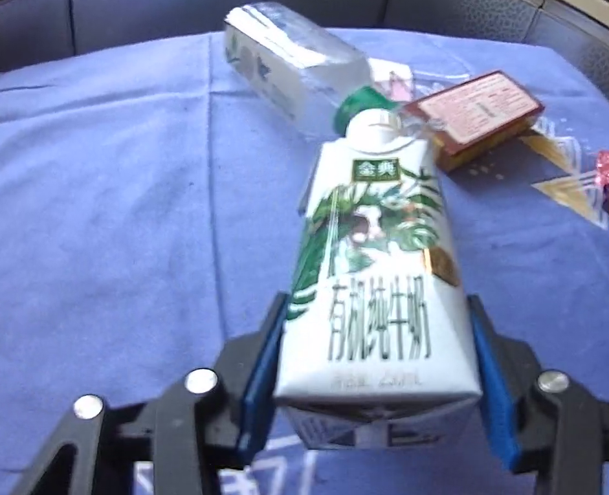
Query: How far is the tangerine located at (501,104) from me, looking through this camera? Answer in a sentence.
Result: I can't tell, because I don't see any tangerine.
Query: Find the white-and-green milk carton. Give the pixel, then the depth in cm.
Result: (376,282), 9.8 cm
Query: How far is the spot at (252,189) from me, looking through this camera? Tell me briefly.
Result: 24.6 cm or so.
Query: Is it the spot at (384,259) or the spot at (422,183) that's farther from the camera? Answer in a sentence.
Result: The farther one is the spot at (422,183).
